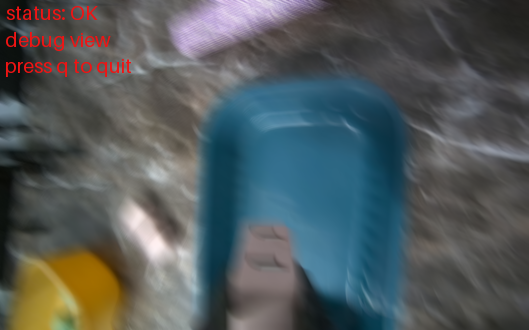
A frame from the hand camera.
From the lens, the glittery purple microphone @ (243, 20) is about 22.9 cm away.
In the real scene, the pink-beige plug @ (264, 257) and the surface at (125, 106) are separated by 34.7 cm, point to point.
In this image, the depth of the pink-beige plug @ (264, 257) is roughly 8.4 cm.
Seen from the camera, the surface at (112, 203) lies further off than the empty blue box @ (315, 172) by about 11.3 cm.
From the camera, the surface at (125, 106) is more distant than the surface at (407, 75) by 12.7 cm.
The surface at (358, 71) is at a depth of 19.4 cm.
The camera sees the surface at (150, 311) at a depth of 29.1 cm.
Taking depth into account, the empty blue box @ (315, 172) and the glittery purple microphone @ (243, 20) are 19.4 cm apart.
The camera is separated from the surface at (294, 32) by 21.4 cm.
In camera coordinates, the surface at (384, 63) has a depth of 18.7 cm.
